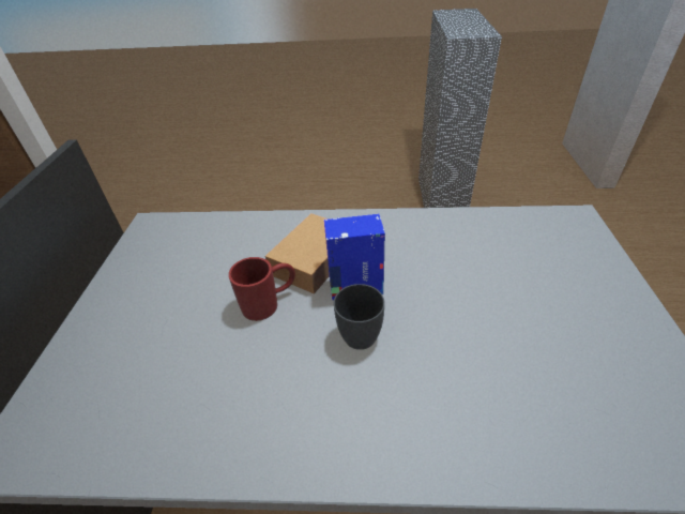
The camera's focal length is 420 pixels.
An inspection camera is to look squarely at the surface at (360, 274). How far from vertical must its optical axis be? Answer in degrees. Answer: 90 degrees
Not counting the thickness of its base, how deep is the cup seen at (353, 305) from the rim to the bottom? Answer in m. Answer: 0.080 m
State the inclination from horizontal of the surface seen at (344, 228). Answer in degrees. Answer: 0 degrees
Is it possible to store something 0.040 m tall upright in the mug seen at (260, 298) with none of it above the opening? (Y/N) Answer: Y
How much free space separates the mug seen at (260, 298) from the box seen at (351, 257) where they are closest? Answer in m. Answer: 0.061 m
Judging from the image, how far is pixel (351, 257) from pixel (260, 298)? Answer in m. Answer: 0.167 m
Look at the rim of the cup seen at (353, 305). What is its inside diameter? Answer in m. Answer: 0.075 m
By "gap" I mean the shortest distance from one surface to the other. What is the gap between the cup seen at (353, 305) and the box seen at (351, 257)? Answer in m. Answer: 0.049 m
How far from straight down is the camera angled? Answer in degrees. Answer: 48 degrees
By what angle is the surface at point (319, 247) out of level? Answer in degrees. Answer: 0 degrees
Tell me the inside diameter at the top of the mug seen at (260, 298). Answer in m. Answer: 0.064 m
